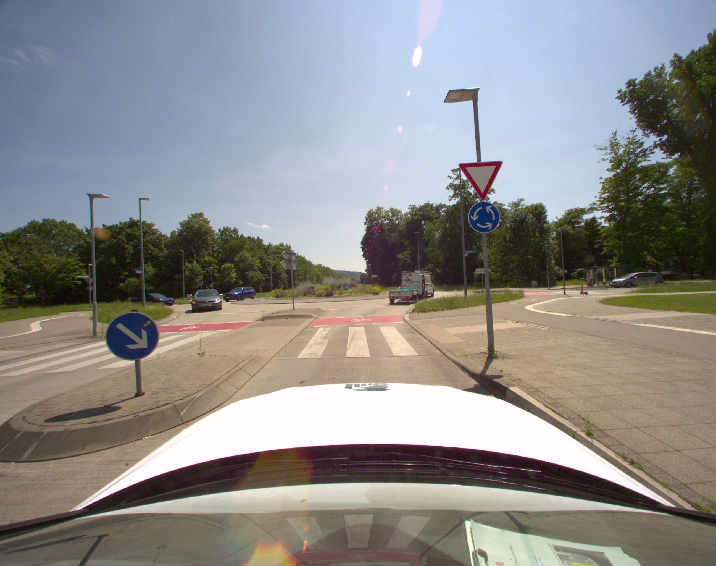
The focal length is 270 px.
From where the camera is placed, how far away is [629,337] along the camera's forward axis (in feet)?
17.6

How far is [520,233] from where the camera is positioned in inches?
1578

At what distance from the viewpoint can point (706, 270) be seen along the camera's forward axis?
3602cm

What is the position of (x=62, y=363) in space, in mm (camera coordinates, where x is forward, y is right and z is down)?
(6142, -6895, 1861)

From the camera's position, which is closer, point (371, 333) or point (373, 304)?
point (371, 333)

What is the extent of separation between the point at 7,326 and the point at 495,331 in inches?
919

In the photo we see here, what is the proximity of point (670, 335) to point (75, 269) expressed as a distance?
2687 inches

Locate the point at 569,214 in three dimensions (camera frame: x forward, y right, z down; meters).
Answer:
(52.24, 40.19, -12.78)

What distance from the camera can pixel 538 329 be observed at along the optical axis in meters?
6.75

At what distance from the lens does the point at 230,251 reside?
6217cm

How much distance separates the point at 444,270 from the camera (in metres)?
50.3

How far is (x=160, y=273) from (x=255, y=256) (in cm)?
1919

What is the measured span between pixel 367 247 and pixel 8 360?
68.1 meters

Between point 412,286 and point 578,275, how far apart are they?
3512cm

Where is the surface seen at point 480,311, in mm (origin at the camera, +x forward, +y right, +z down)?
(11605, 5107, 1265)

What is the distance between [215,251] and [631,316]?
244 ft

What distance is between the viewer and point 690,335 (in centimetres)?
519

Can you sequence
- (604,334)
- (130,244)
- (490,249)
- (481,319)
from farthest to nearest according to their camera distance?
(130,244)
(490,249)
(481,319)
(604,334)

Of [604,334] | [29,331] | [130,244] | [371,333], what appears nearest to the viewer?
[604,334]

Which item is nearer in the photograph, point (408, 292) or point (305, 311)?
point (305, 311)

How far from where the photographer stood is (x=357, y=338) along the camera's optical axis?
724cm

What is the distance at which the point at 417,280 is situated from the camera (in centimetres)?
1968

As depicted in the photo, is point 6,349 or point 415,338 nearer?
point 415,338
